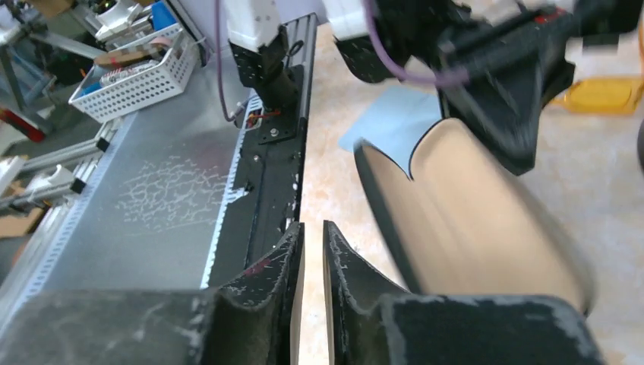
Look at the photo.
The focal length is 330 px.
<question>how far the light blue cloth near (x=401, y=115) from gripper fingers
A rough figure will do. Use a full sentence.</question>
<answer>The gap from the gripper tips to the light blue cloth near (x=401, y=115) is around 37 cm.</answer>
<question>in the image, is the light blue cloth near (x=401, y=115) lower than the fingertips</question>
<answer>No.</answer>
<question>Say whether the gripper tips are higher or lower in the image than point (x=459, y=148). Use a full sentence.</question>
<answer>In the image, the gripper tips appear lower than point (x=459, y=148).</answer>
